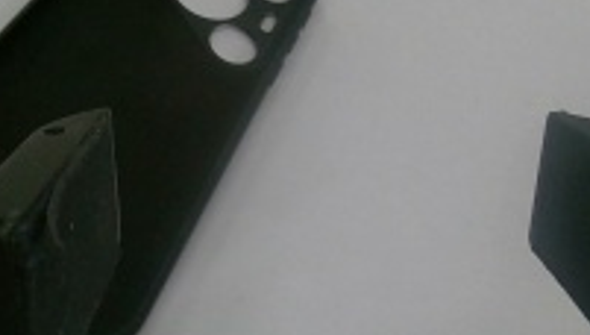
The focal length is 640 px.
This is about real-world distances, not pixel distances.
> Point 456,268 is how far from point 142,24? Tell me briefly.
~13.3 cm
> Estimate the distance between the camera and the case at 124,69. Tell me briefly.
20.2 cm, roughly.
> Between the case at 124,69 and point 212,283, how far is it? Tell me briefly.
7.5 cm
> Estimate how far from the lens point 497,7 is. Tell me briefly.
About 29.0 cm from the camera.
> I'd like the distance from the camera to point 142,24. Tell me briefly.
Close to 21.3 cm.
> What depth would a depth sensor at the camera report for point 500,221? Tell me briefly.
About 23.1 cm from the camera.
